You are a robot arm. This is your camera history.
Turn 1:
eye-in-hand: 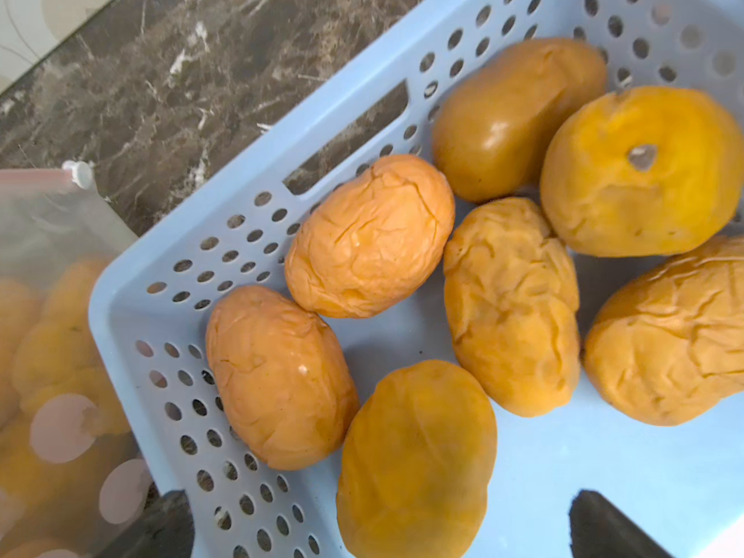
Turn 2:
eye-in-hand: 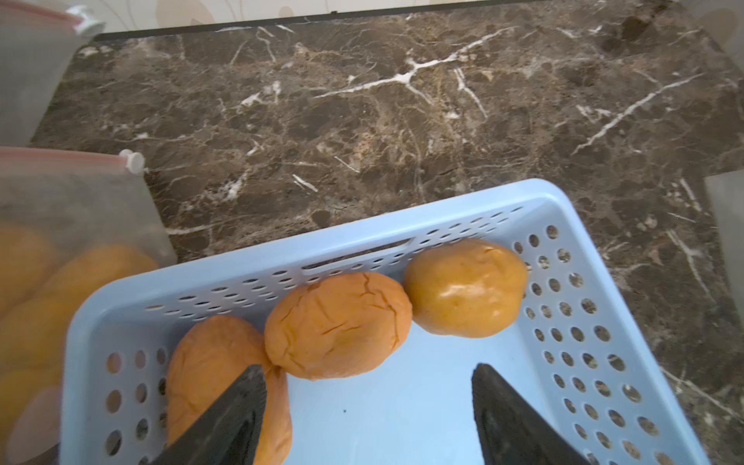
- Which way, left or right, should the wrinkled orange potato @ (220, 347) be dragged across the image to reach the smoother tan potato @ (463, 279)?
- Right
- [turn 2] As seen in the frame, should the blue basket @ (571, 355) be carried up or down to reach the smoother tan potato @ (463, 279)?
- Up
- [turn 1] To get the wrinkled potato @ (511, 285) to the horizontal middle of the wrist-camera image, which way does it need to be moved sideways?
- Left
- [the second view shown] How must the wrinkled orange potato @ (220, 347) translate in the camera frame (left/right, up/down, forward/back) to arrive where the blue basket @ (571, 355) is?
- 20.5 centimeters right; 1.4 centimeters down; 2.2 centimeters forward
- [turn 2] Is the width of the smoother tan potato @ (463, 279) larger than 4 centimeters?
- Yes
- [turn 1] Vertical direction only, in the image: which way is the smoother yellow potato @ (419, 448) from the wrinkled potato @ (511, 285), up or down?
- Down
